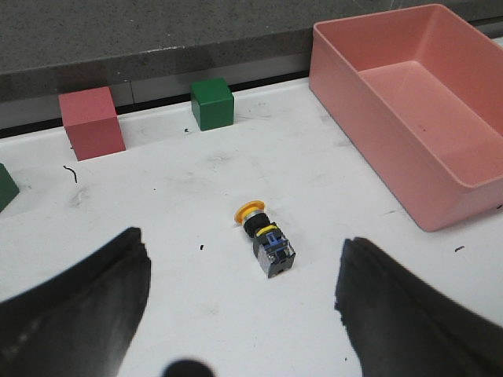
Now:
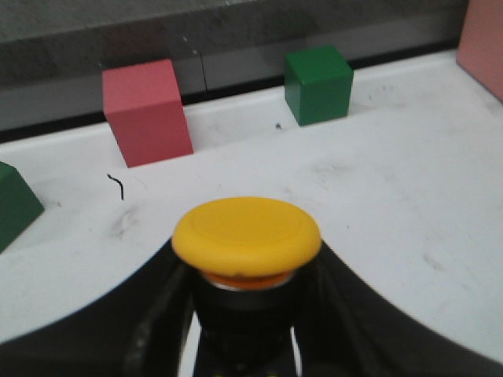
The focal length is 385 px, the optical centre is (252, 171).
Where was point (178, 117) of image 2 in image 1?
[114, 128]
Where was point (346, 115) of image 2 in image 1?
[232, 123]
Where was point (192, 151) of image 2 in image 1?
[124, 149]
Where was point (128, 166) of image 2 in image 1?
[78, 159]
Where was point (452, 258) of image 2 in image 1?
[282, 210]
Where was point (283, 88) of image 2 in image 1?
[190, 103]
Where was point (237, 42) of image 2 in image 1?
[155, 73]
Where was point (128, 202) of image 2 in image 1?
[80, 184]
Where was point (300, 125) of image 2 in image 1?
[201, 130]
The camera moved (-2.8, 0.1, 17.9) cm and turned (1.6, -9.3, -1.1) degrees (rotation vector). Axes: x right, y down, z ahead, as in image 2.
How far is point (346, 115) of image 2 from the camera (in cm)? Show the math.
Match in image 1: (232, 123)
Lens distortion: small
Corrected for the turn = (232, 123) rotated by (-1.6, 9.3, 1.1) degrees = (295, 134)
Disparity in x = 295 − 346 = -51 px
Pixels from centre = 295 − 252 = 43 px
Depth = (focal length × move right − pixels from centre × move ahead) / disparity = (385 × (-2.8) − 43 × 17.9) / (-51) = (-1078 − 769.7) / (-51) = -1847.7 / (-51) = 36.2 cm
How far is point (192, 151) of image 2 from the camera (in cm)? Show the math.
Match in image 1: (124, 149)
Lens distortion: small
Corrected for the turn = (124, 149) rotated by (-1.6, 9.3, 1.1) degrees = (191, 159)
Disparity in y = 159 − 151 = 8 px, too small to triangulate
Depth by eye ≈ 34.3 cm
